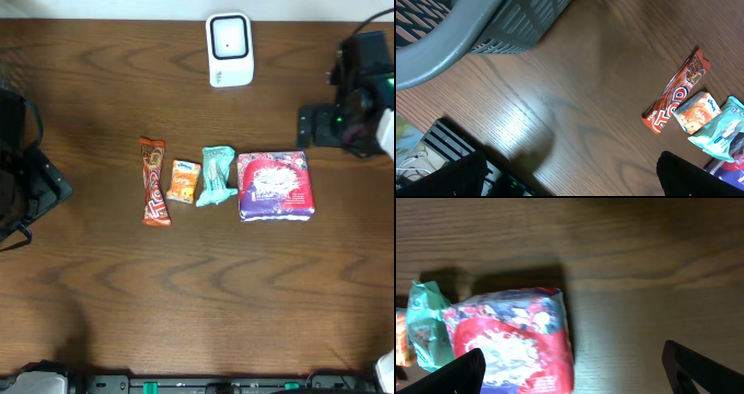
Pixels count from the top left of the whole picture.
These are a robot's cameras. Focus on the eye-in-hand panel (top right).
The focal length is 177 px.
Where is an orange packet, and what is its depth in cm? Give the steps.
Location: (700, 111)
Edge pixels: (680, 124), (713, 99)
Span in pixels = sqrt((713 - 680)^2 + (124 - 99)^2) = 41 px
Physical span ≈ 7.7 cm
Depth = focal length * physical span / span in pixels = 177 * 7.7 / 41 = 33.2 cm
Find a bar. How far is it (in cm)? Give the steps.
Location: (676, 93)
Edge pixels: (647, 127), (703, 57)
Span in pixels = sqrt((703 - 647)^2 + (127 - 57)^2) = 90 px
Physical span ≈ 17.5 cm
Depth = focal length * physical span / span in pixels = 177 * 17.5 / 90 = 34.4 cm
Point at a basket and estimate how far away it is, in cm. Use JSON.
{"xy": [477, 27], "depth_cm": 11.4}
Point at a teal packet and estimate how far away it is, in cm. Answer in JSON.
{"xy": [722, 128], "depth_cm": 33.4}
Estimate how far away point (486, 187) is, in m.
0.352
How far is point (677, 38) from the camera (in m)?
0.350
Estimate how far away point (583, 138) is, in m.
0.376
